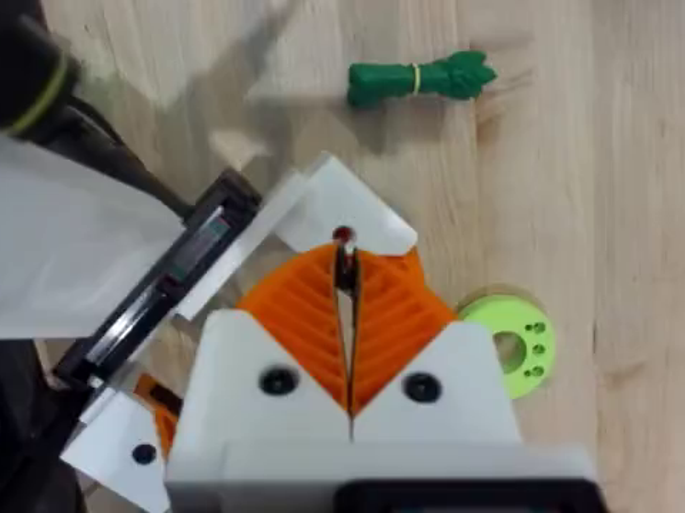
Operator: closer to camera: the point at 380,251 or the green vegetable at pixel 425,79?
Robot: the point at 380,251
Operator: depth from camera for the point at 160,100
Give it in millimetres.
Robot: approximately 364 mm
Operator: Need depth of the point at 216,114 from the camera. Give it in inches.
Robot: approximately 14.6 in
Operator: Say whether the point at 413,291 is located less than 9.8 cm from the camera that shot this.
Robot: no
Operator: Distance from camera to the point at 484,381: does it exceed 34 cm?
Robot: no
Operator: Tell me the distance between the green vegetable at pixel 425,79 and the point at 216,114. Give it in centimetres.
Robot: approximately 14.9 cm
